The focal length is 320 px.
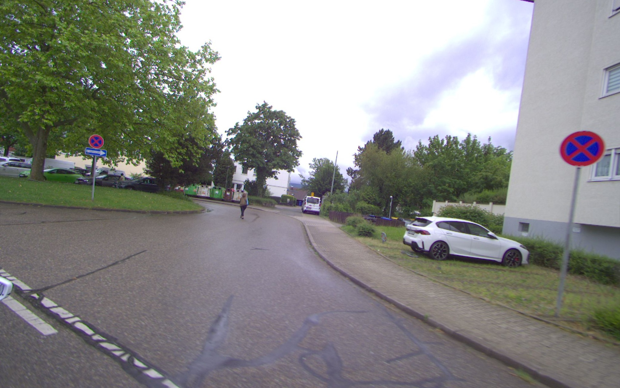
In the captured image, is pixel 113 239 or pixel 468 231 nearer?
pixel 113 239

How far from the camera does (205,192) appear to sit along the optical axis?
36497 millimetres

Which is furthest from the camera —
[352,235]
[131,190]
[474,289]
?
[131,190]

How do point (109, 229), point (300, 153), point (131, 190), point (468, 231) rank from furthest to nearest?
1. point (300, 153)
2. point (131, 190)
3. point (468, 231)
4. point (109, 229)

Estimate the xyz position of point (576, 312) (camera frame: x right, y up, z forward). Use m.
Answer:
(5.06, -2.01, 6.08)

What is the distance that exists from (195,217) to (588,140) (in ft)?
52.5

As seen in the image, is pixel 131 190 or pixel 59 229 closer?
pixel 59 229

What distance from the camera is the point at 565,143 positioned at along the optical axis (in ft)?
17.4

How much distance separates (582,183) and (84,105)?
66.3 feet

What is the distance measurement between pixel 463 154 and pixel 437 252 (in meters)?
39.1

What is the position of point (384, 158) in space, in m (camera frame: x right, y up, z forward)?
(9.01, 5.23, 39.51)

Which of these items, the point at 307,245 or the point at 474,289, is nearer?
the point at 474,289

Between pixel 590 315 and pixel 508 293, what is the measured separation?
1.42m

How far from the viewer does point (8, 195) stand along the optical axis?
42.8 feet

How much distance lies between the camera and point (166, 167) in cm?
2358

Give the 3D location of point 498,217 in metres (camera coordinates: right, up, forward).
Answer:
(11.85, -0.89, 20.22)

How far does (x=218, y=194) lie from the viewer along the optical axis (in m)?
36.5

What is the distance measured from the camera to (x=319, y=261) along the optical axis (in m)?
9.00

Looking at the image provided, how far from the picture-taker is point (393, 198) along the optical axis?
39.7 meters

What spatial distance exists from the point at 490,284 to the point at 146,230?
1020cm

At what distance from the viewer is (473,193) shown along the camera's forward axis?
36981mm

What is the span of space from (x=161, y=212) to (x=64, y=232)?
27.4ft

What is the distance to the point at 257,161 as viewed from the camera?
37992mm
